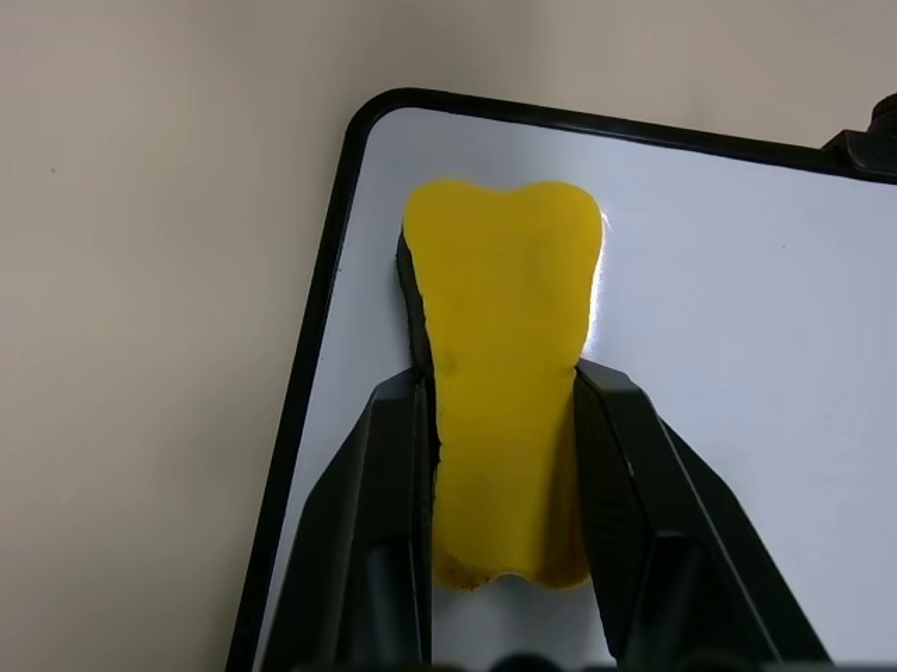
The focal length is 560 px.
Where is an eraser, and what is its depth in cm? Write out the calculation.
Pixel: (503, 336)
Endpoints: (502, 191), (502, 576)
Size in the image = 576 - 191 = 385 px
Actual size: about 6.6 cm
Distance from the camera = focal length * actual size / size in the image = 560 * 6.6 / 385 = 9.6 cm
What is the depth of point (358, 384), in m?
0.102
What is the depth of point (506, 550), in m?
0.088
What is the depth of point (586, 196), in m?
0.101
